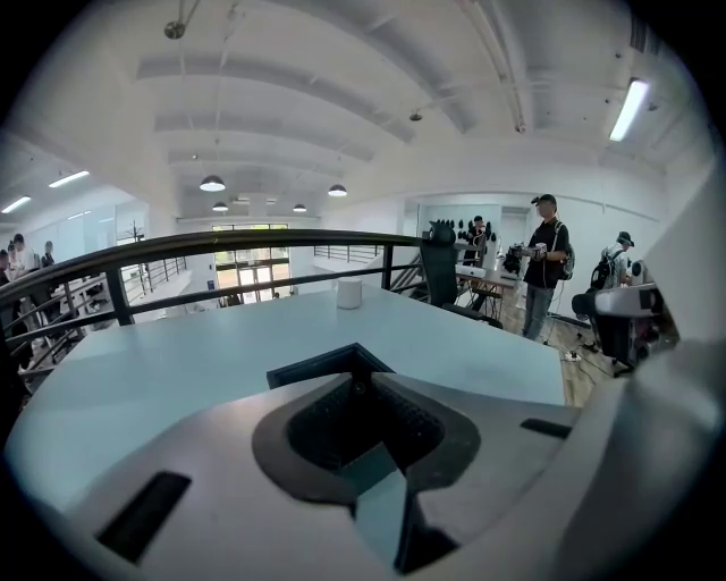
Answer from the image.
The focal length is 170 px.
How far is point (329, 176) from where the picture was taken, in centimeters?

558.9

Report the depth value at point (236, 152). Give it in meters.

3.366

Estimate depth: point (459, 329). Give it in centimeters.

45.3

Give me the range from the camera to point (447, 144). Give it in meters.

3.304

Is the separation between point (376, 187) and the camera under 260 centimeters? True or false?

False

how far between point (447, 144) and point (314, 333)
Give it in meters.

5.285

